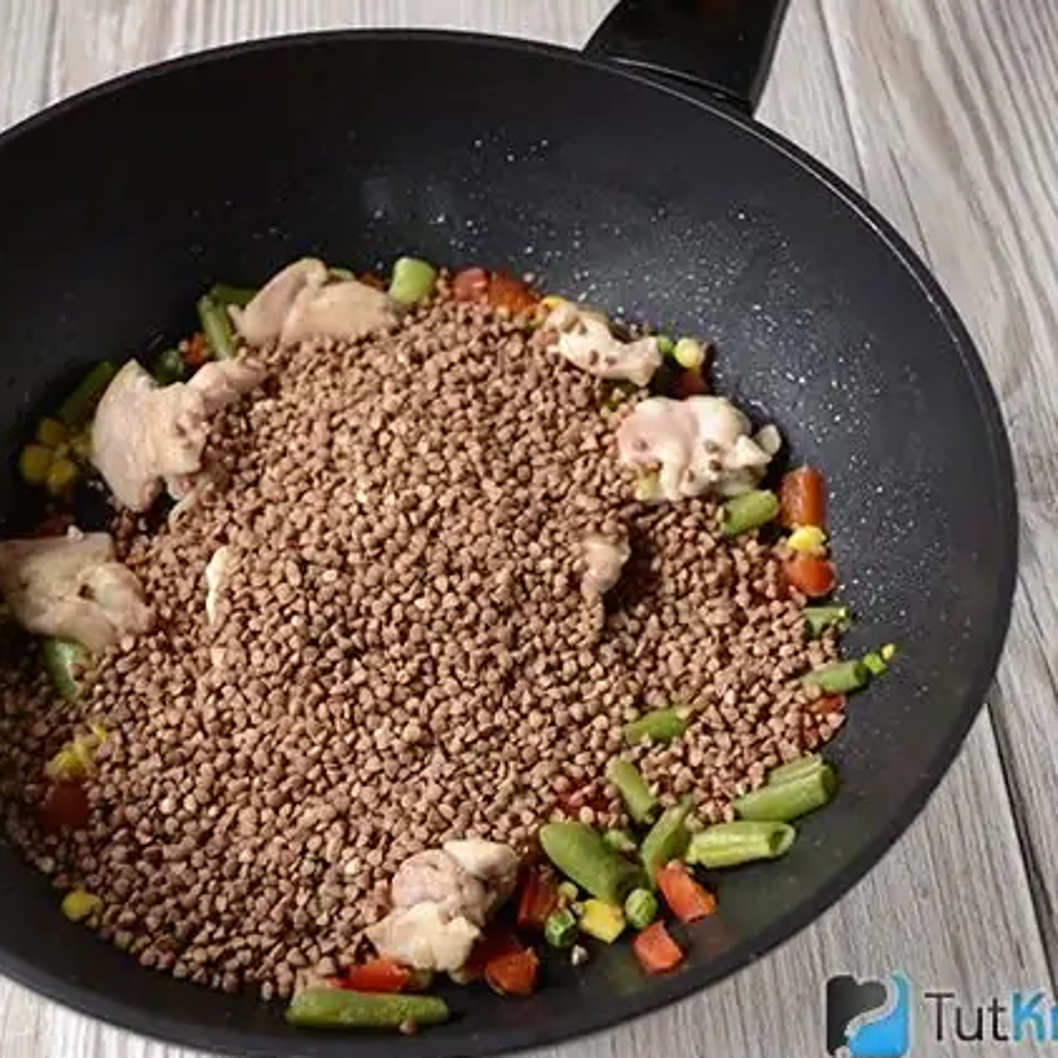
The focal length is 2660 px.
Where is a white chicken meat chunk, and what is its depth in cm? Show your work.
Location: (162, 425)
Opposite edges: (104, 476), (247, 358)
Apparent size = √((247 - 104)² + (476 - 358)²) = 185 px
Physical size ≈ 4.6 cm
Depth = focal length · physical size / apparent size = 2660 · 4.6 / 185 = 66.1 cm
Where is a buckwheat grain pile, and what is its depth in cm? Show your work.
Location: (393, 657)
Opposite edges: (16, 838), (709, 506)
Apparent size = √((709 - 16)² + (838 - 506)²) = 768 px
Physical size ≈ 18.0 cm
Depth = focal length · physical size / apparent size = 2660 · 18.0 / 768 = 62.3 cm
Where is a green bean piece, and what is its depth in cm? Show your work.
Location: (363, 1008)
Opposite edges: (287, 1008), (446, 1011)
Apparent size = √((446 - 287)² + (1011 - 1008)²) = 159 px
Physical size ≈ 3.3 cm
Depth = focal length · physical size / apparent size = 2660 · 3.3 / 159 = 55.2 cm
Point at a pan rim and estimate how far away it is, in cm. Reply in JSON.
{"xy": [378, 1046], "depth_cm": 51.9}
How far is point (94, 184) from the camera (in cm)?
66.6
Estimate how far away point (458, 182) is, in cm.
69.0
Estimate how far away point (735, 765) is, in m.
0.605
